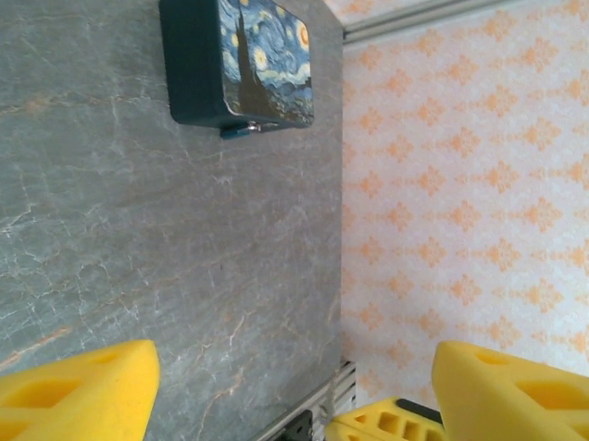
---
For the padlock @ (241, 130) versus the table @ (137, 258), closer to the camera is the table.
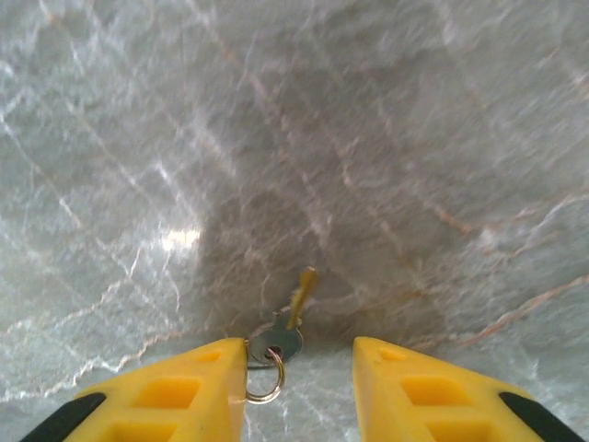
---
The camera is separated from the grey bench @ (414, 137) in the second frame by three inches.
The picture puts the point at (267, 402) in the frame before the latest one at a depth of twenty inches.
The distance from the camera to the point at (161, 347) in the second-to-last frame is fourteen inches.
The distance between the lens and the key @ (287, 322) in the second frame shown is four inches.
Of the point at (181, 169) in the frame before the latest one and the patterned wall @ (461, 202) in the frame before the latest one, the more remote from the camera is the patterned wall @ (461, 202) in the frame before the latest one.
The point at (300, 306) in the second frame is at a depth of three inches.
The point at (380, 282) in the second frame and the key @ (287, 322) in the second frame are one inch apart.
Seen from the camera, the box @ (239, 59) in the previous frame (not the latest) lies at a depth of thirteen inches.
